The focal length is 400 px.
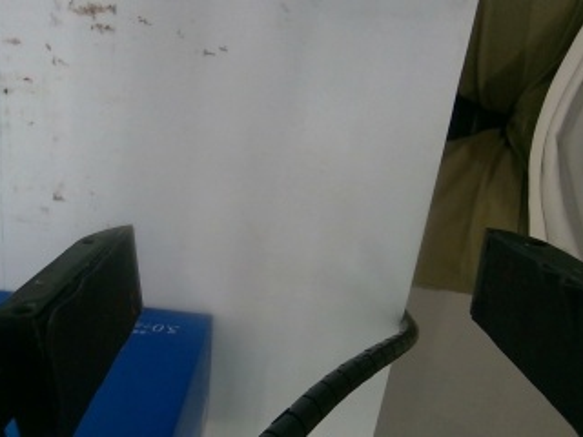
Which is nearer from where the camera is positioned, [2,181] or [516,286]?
[516,286]

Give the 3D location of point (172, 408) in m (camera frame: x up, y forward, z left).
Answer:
(-0.096, 0.195, 0.060)

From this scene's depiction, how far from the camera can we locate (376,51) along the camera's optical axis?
255 mm

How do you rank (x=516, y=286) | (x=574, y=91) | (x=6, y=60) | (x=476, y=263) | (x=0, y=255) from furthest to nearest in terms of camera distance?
1. (x=476, y=263)
2. (x=574, y=91)
3. (x=0, y=255)
4. (x=6, y=60)
5. (x=516, y=286)

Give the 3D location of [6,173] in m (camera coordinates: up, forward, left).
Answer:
(0.031, 0.262, 0.199)

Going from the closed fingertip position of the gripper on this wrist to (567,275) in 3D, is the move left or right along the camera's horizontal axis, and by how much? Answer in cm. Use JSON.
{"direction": "right", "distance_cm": 4.5}

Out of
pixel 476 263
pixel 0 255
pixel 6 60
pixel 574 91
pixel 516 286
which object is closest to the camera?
pixel 516 286

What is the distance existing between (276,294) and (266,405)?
3.75 inches

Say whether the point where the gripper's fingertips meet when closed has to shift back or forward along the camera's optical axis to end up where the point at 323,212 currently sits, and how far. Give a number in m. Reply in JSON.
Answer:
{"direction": "forward", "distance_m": 0.164}

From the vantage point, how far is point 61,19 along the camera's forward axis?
242 mm

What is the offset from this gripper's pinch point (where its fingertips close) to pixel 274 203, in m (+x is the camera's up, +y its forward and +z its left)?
(0.018, 0.161, 0.015)

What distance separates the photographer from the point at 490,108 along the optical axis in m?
0.427

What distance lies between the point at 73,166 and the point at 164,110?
2.97 inches

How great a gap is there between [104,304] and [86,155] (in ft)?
0.721

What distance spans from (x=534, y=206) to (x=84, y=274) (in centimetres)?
37.3

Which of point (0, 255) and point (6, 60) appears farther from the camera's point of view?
point (0, 255)

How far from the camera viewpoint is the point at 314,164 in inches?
10.63

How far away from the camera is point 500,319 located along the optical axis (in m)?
0.089

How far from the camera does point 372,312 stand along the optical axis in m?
0.296

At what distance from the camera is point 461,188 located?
0.390m

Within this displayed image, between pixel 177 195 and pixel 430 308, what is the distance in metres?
0.825

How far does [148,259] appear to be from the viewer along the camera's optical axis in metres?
0.281

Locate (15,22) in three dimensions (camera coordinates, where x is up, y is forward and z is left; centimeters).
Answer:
(12.6, 24.1, 17.7)

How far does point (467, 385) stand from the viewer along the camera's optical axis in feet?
3.318

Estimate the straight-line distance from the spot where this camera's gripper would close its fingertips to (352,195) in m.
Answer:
0.168

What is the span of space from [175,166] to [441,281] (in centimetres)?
28.8

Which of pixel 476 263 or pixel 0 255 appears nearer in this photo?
pixel 0 255
